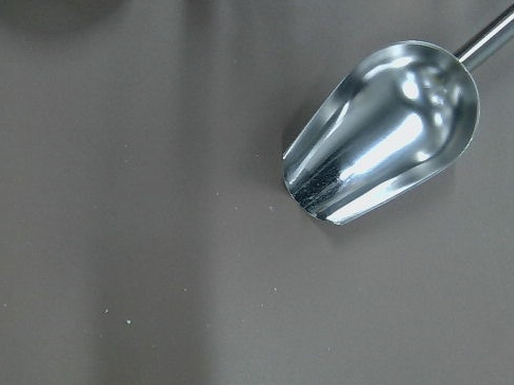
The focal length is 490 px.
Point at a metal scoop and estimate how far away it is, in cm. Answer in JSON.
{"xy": [396, 122], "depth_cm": 36.7}
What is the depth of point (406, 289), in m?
0.38
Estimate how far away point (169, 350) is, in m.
0.39
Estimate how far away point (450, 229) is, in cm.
38.4
